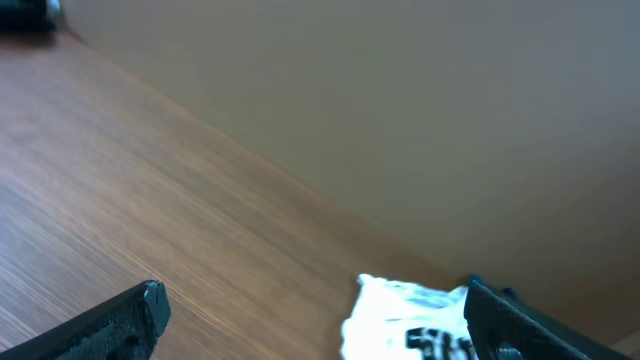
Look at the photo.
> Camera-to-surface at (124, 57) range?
Approx. 0.658 m.
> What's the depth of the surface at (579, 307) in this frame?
Approx. 0.586 m.
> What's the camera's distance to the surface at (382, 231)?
Approx. 0.636 m.
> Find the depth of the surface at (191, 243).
Approx. 0.359 m.
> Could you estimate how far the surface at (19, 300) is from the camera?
Approx. 0.229 m.
